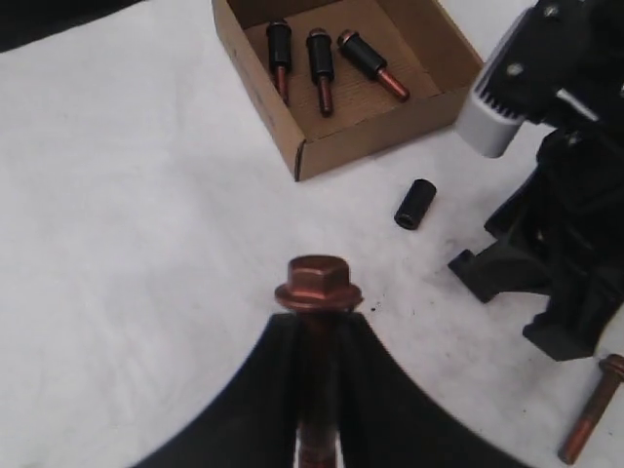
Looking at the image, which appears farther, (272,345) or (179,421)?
(179,421)

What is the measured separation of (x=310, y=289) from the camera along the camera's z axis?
0.109 metres

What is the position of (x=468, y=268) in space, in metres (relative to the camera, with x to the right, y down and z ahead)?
(0.098, 0.035, 0.304)

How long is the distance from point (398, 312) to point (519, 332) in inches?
3.14

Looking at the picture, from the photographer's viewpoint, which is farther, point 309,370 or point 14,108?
point 14,108

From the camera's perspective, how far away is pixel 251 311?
30.0 cm

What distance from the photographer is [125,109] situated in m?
0.354

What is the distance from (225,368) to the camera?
0.935 ft

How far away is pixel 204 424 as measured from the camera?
71 mm

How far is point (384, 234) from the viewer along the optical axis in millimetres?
333

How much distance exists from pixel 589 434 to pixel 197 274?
252mm

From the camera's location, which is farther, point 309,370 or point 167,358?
point 167,358

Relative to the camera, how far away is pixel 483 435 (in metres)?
0.285

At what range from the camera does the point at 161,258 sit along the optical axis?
12.16 inches

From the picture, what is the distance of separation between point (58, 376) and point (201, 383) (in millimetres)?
80

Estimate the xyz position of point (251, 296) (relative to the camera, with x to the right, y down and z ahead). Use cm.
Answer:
(-3.9, 5.3, 30.4)

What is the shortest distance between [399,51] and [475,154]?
110 mm

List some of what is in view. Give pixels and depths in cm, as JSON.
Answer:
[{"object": "copper bolt", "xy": [316, 285], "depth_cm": 10.7}, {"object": "spare bolt", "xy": [592, 409], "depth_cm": 28.9}, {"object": "cardboard box", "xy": [380, 127], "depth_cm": 33.8}]
